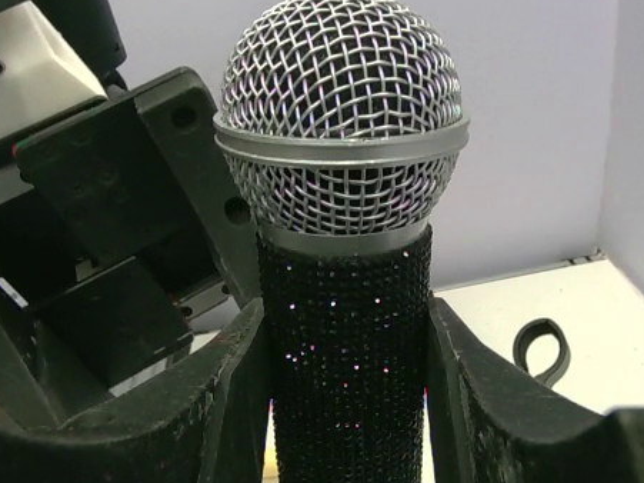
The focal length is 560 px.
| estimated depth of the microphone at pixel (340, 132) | 97 mm |
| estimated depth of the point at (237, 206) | 184 mm |
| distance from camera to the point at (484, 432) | 61 mm |
